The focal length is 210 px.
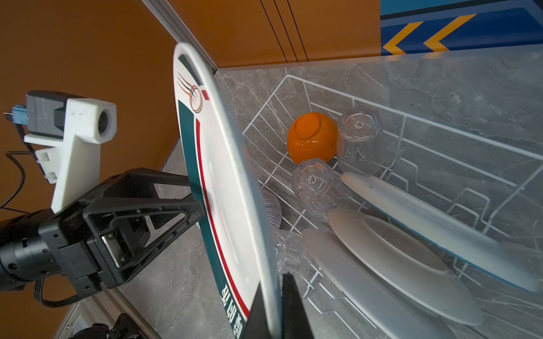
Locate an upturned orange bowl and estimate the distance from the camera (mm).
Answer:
(313, 137), 403 mm

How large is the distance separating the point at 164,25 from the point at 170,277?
2.285 ft

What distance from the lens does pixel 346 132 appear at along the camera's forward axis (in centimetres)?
33.5

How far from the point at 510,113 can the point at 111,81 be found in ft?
2.920

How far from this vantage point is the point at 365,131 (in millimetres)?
322

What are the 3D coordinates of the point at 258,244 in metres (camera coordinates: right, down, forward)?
(-0.004, 0.022, 0.067)

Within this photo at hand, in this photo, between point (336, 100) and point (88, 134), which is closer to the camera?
point (88, 134)

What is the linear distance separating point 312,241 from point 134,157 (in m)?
0.646

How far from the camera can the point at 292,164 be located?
19.20 inches

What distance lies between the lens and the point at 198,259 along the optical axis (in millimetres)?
500

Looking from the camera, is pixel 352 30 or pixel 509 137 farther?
pixel 352 30

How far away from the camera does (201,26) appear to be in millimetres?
682

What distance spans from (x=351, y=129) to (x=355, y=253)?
0.186 metres

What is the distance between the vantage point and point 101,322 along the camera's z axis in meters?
0.554

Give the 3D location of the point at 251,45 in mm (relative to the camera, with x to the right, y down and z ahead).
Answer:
(-62, -370, 674)

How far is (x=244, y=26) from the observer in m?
0.618

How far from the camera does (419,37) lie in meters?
0.455

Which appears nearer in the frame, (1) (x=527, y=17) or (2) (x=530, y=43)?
(1) (x=527, y=17)
